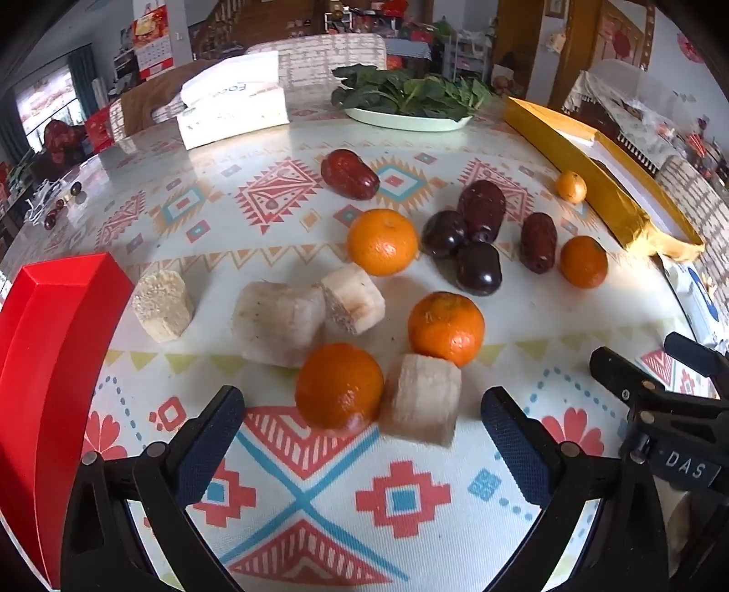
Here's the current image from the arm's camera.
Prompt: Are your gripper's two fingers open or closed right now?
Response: My gripper's fingers are open, with a gap between them.

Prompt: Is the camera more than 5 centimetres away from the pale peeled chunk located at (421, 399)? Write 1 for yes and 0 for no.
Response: 1

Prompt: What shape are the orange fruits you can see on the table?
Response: Round, roughly spherical

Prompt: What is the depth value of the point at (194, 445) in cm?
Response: 6.5

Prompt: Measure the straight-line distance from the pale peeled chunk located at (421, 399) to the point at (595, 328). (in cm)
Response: 13.6

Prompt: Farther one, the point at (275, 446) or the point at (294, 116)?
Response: point at (294, 116)

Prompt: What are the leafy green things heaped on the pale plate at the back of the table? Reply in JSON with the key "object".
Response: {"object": "leafy greens"}

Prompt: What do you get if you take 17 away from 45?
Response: Taking 17 away from 45 leaves 28.

